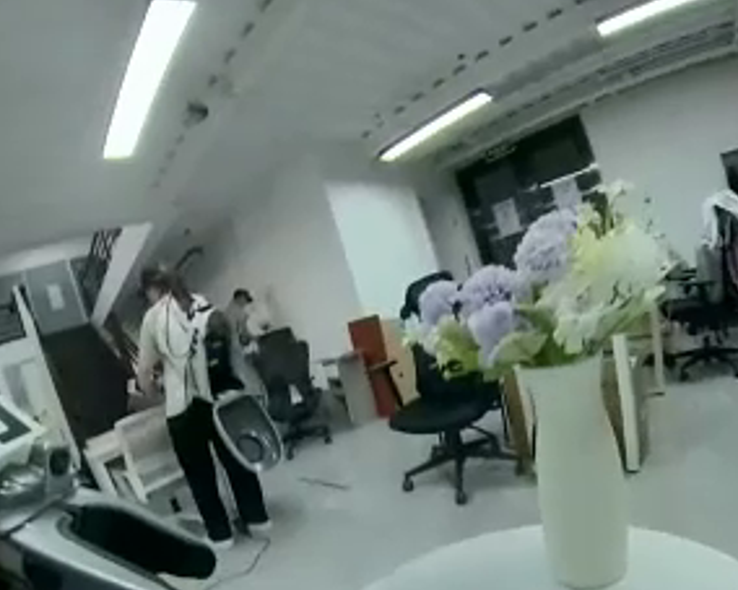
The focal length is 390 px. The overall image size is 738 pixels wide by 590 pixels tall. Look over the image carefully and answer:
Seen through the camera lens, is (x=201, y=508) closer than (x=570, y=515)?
No

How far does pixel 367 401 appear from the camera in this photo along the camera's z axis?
3.75 m

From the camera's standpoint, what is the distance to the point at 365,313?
151.26 inches

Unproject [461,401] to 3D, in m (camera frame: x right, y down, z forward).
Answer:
(0.487, 0.530, 1.989)

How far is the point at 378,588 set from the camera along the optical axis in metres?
0.39

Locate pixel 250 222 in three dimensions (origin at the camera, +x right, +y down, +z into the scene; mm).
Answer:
(-1349, -884, 4605)

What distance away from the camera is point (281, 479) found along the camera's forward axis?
8.683ft

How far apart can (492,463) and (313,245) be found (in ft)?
9.13

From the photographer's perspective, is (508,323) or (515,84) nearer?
(508,323)

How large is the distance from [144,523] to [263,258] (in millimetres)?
4539

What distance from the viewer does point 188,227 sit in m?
4.73

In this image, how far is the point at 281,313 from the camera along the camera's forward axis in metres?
4.53

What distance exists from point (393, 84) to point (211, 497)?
11.547ft

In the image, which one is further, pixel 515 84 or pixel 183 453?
pixel 515 84

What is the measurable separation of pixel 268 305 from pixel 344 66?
2678 mm

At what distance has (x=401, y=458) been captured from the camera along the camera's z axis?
2531 millimetres

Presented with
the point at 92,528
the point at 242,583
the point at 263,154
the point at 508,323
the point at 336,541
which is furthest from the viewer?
the point at 263,154

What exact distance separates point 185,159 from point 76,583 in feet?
11.50

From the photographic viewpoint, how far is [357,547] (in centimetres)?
152.9

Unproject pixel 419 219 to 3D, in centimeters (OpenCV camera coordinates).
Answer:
(59.8, -89.5, 487.0)

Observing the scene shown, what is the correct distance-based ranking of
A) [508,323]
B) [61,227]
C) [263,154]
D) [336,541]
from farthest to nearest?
[263,154], [61,227], [336,541], [508,323]

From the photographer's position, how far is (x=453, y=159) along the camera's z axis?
5.17 m

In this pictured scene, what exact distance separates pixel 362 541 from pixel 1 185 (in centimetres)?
337.2
